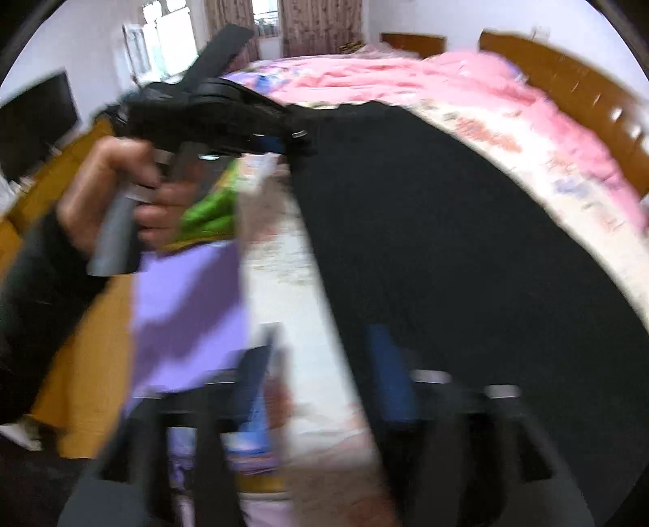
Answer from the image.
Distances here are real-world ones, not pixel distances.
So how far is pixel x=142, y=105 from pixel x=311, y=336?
~17.4 cm.
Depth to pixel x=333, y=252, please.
~16.4 cm.
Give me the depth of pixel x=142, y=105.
~9.5 cm.
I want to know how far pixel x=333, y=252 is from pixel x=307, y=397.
~9.2 cm.
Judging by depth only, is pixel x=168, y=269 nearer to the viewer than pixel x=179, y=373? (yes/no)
No.
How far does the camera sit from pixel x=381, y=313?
~13.4 cm.
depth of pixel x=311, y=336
~13.5 cm.
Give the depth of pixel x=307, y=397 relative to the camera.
~11.4 cm.
